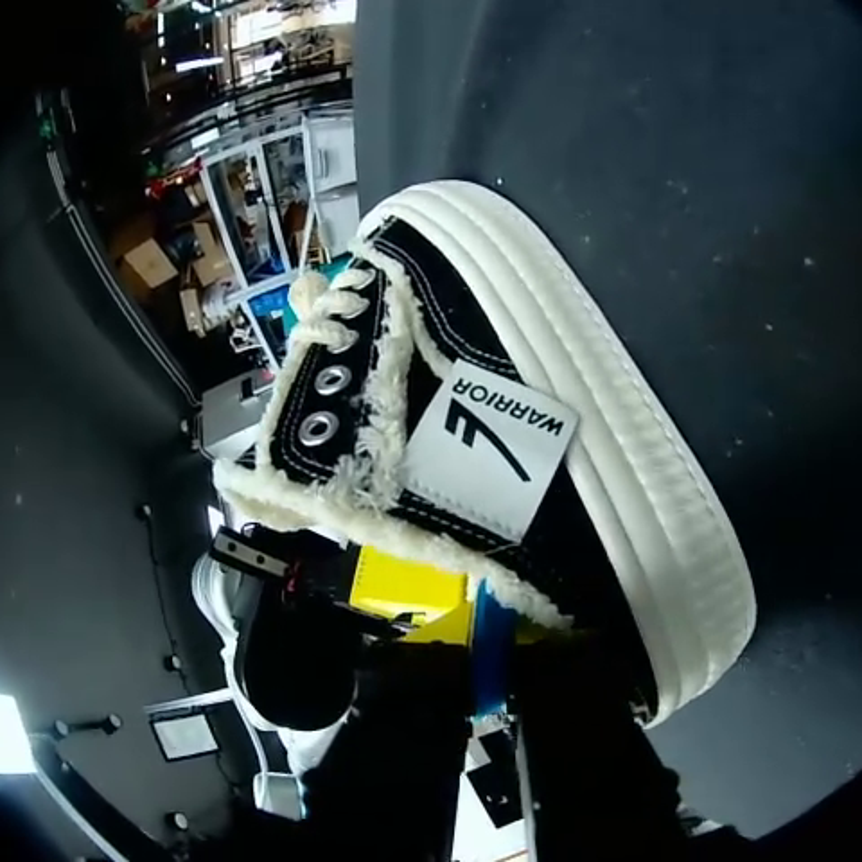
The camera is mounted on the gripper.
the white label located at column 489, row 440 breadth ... 1.3 inches.
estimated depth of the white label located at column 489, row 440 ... 3.4 inches.
